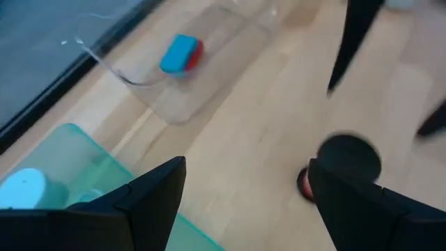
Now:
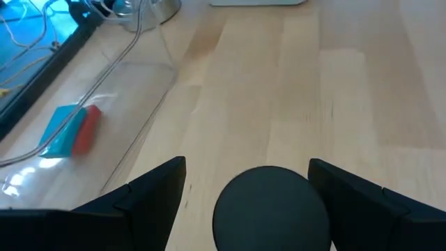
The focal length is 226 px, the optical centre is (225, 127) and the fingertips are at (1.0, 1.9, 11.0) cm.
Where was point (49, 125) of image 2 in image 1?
[172, 46]
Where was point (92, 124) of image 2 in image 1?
[198, 55]
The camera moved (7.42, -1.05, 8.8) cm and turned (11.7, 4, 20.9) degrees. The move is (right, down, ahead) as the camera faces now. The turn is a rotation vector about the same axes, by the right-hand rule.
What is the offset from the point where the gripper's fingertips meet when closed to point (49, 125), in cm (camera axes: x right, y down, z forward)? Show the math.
Same point in image 1: (172, 46)
Lens distortion: small
Corrected for the turn = (172, 46) rotated by (-11.7, -4, -20.9) degrees = (141, 119)
Disparity in x = 141 - 49 = 92 px
Pixels from centre = 141 - 225 = -84 px
Depth = (focal length * move right - pixels from centre * move ahead) / disparity = (226 * 7.42 - (-84) * 8.8) / 92 = (1676.92 - (-739.2)) / 92 = 2416.12 / 92 = 26.3 cm
Right of the camera: about -20.7 cm
Down from the camera: about -0.3 cm
Offset = (right, down, depth) - fingertips = (-20.7, -0.3, 26.3) - (1.0, 1.9, 11.0) = (-21.7, -2.2, 15.3) cm
Between the fingers? no
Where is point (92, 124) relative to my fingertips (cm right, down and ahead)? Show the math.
Same point in image 1: (198, 55)
Lens distortion: small
Corrected for the turn = (198, 55) rotated by (-11.7, -4, -20.9) degrees = (168, 118)
Disparity in x = 168 - 92 = 76 px
Pixels from centre = 168 - 225 = -57 px
Depth = (focal length * move right - pixels from centre * move ahead) / disparity = (226 * 7.42 - (-57) * 8.8) / 76 = (1676.92 - (-501.6)) / 76 = 2178.52 / 76 = 28.7 cm
Right of the camera = (x - centre x) * depth / focal length = (92 - 225) * 28.7 / 226 = -16.9 cm
Down from the camera = (y - centre y) * depth / focal length = (124 - 127) * 28.7 / 226 = -0.4 cm
Offset = (right, down, depth) - fingertips = (-16.9, -0.4, 28.7) - (1.0, 1.9, 11.0) = (-17.9, -2.3, 17.7) cm
Between the fingers? no
